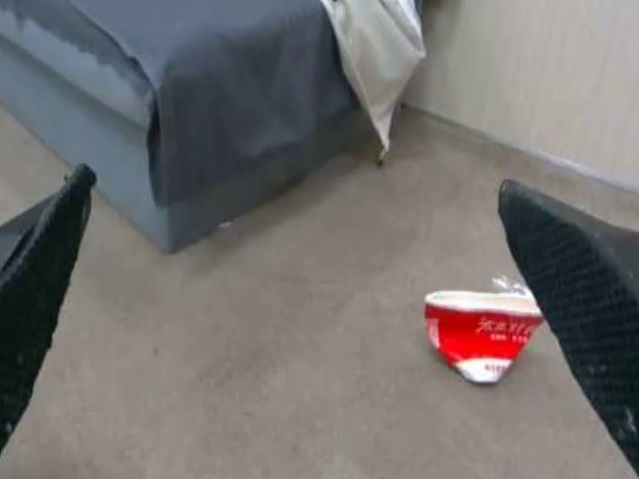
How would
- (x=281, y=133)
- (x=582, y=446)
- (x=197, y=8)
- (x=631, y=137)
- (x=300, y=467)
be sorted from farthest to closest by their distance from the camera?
1. (x=631, y=137)
2. (x=281, y=133)
3. (x=197, y=8)
4. (x=582, y=446)
5. (x=300, y=467)

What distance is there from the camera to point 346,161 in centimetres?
105.1

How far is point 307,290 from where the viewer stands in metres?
0.744

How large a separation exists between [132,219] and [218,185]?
17.0 cm

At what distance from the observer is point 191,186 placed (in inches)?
27.12

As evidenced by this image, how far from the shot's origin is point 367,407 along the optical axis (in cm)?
60.0

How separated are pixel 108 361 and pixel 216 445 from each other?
18.1 centimetres

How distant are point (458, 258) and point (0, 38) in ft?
3.416

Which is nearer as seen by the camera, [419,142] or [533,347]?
[533,347]

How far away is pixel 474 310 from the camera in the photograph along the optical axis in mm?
613

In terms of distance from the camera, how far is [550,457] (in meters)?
0.578

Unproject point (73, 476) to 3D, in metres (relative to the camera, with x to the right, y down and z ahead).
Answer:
(-0.265, 0.193, 0.497)

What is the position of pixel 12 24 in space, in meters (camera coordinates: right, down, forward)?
(-0.619, -0.324, 0.880)

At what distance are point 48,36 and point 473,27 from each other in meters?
0.897

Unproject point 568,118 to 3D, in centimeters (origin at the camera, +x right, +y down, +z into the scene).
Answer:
(52.0, -19.3, 106.1)

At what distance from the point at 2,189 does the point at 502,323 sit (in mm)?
907

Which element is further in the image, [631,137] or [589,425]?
[631,137]

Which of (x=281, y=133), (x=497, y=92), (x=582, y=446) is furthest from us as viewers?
(x=497, y=92)

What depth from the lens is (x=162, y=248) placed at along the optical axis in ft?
2.556

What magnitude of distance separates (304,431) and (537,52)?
828mm

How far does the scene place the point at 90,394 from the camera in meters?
0.572

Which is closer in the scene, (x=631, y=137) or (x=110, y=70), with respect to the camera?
(x=110, y=70)

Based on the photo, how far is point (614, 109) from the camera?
3.313 feet
